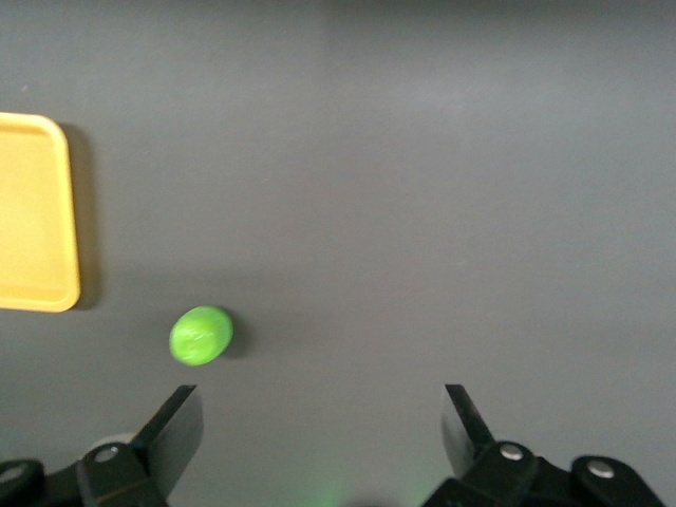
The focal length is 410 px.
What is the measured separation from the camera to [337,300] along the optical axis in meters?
0.586

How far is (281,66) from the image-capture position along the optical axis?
51.7 centimetres

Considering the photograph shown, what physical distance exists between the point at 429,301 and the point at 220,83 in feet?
1.331

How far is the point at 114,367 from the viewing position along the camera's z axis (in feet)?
2.045

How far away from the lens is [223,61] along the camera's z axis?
518 millimetres

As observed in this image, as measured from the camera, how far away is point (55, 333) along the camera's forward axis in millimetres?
613

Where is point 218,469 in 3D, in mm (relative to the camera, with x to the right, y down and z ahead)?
(-199, 349, 660)

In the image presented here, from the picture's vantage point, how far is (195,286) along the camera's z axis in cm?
58.9

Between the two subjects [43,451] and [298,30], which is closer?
[298,30]

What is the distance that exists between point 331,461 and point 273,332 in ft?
0.774

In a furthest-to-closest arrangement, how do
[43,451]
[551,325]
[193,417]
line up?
[43,451] > [551,325] > [193,417]

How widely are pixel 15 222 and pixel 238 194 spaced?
12.75 inches

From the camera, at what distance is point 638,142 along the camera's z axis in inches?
20.59

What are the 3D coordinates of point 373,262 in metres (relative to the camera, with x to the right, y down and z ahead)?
(0.045, 0.010, 0.571)

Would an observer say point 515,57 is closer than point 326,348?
Yes

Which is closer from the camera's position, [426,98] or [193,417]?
[193,417]

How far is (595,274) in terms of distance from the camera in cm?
56.5

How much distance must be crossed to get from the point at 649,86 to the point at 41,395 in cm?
97.0

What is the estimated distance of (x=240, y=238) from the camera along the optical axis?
1.871ft

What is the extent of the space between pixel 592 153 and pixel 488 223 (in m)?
0.157

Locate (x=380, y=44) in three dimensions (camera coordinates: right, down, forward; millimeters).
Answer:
(50, -263, 508)

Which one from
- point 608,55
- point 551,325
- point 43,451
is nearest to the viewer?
point 608,55

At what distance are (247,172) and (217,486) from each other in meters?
0.512
